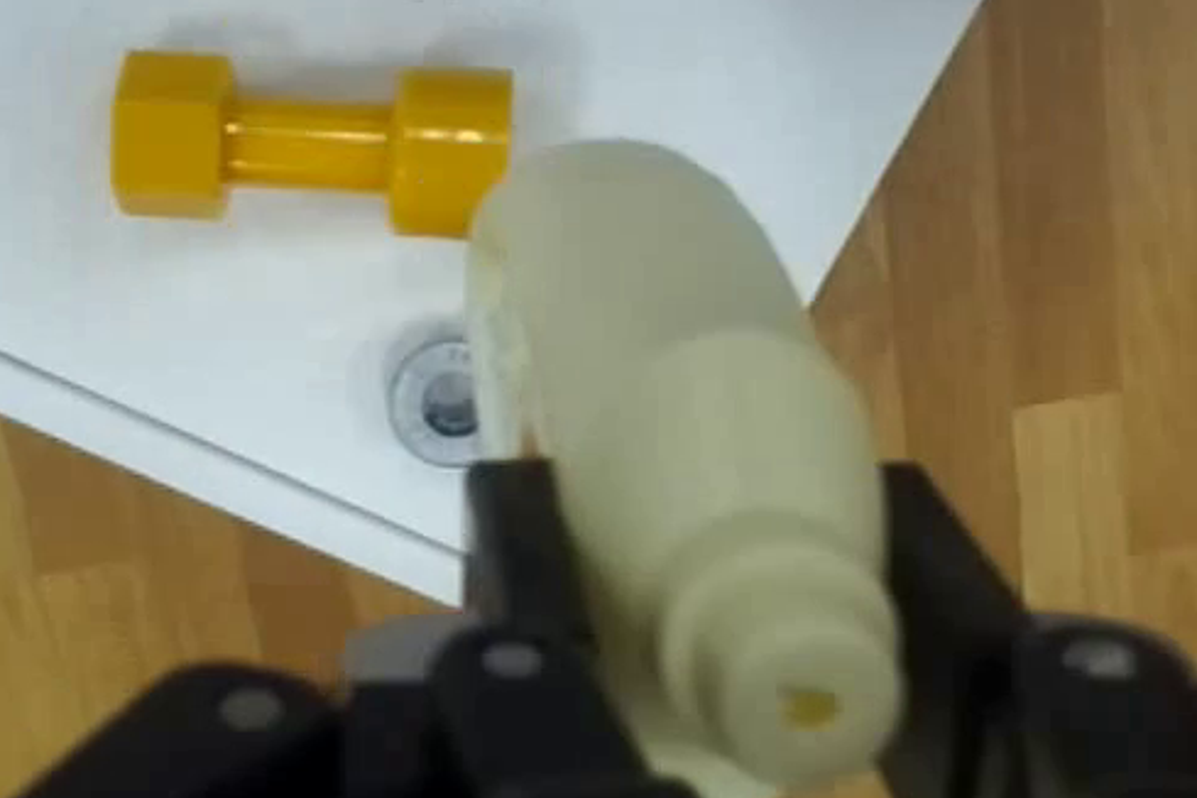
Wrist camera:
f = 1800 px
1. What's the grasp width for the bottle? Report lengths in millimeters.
28
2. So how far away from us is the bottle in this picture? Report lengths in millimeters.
151
